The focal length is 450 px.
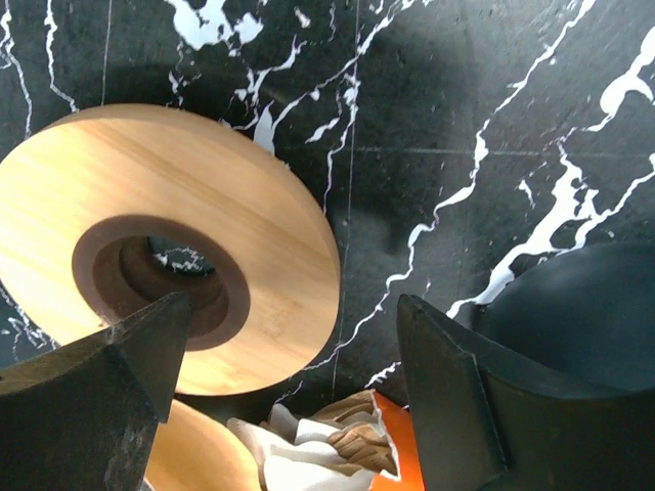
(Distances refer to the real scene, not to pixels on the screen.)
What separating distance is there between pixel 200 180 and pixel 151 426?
2.61 inches

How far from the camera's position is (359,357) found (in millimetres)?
203

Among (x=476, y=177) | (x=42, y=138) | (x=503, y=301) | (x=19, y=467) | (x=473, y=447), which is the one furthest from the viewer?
(x=503, y=301)

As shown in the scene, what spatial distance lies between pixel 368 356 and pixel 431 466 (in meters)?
0.09

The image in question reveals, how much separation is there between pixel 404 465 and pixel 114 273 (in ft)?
0.48

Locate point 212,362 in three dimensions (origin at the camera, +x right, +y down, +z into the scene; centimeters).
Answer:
(-4.5, 4.6, 17.0)

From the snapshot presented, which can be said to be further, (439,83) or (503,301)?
(503,301)

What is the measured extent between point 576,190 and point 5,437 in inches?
6.24

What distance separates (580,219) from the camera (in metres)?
0.15

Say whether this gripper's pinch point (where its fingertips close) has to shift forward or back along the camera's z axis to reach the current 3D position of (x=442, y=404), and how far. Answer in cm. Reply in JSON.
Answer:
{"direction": "back", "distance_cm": 5.0}

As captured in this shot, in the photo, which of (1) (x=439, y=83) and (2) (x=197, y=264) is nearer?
(1) (x=439, y=83)

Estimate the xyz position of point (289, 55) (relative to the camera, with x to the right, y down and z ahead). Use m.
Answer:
(-0.011, -0.054, 0.126)

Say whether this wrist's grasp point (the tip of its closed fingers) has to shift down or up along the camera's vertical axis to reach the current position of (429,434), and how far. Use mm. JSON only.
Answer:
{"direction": "down", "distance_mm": 28}

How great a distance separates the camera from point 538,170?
0.14 m

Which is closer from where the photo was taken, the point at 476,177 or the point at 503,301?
the point at 476,177

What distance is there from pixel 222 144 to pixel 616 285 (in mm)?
132

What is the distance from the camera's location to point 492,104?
131 mm

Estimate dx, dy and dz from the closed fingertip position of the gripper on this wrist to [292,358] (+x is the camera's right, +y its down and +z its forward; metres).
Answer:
(-0.001, 0.023, 0.018)

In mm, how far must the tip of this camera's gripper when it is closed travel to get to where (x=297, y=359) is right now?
30

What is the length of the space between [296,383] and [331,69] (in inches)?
5.86

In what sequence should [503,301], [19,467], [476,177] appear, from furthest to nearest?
[503,301], [476,177], [19,467]

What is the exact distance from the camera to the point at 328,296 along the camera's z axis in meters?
0.15

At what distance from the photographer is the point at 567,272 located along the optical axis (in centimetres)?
15.6

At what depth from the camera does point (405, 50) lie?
0.12m

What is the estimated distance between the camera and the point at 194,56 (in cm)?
12.8

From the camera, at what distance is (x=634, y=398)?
0.142 feet

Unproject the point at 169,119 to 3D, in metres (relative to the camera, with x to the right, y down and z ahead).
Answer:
(-0.042, -0.034, 0.117)
